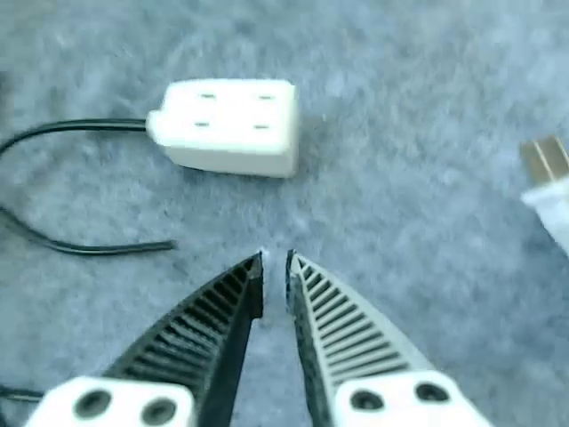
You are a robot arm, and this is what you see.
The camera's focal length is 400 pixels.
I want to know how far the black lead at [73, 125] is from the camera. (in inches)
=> Looks like 6.7 inches.
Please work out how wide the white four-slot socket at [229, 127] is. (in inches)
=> Approximately 1.4 inches.
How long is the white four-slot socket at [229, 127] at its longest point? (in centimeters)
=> About 5.7 centimeters, I think.
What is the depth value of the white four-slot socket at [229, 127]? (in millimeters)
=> I'd estimate 144 millimeters.
